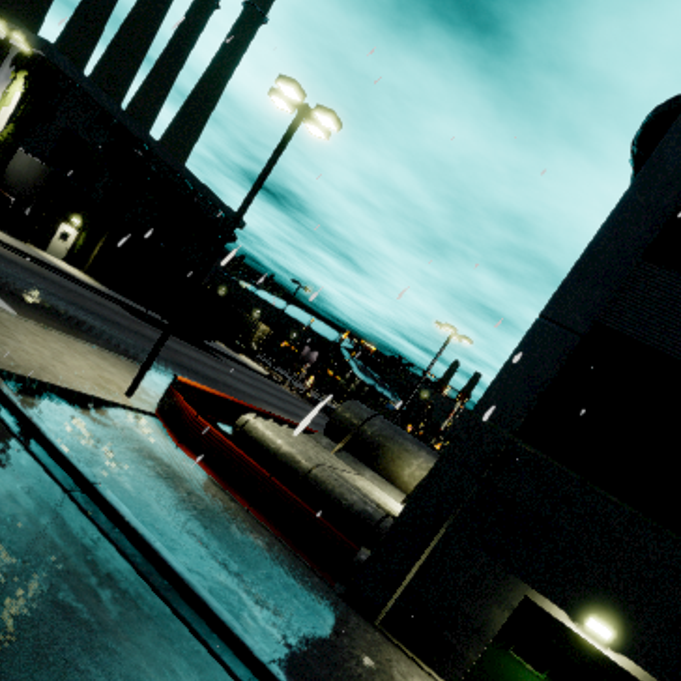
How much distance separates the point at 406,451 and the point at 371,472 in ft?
4.87

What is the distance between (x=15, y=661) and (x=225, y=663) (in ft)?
10.2

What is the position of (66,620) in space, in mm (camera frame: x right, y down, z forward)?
(-3352, 3424, 6621)

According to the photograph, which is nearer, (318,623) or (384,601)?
(318,623)

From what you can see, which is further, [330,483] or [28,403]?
[330,483]

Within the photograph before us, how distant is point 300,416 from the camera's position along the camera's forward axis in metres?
46.0

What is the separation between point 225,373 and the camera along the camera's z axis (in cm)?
4199

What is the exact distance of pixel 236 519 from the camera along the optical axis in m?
13.7

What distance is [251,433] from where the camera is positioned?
16.8m

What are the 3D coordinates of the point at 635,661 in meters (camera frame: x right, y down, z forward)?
(5.44, 6.01, 11.08)

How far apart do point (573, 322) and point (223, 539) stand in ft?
28.6

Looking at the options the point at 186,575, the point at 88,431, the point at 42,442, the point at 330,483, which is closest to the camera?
the point at 186,575

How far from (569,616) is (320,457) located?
795 cm

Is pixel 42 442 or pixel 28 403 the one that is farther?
pixel 28 403

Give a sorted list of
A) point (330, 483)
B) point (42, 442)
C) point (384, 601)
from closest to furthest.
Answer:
point (42, 442) < point (384, 601) < point (330, 483)

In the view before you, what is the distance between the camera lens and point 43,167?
129ft

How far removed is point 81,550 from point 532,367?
9.63 meters

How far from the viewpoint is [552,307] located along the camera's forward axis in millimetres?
13474

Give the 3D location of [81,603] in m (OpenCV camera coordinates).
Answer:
(-3.38, 3.44, 7.12)

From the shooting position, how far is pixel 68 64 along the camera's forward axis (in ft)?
117

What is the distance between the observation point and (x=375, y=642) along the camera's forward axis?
1184 cm

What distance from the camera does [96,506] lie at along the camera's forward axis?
9842 mm

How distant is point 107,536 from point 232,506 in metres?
5.53
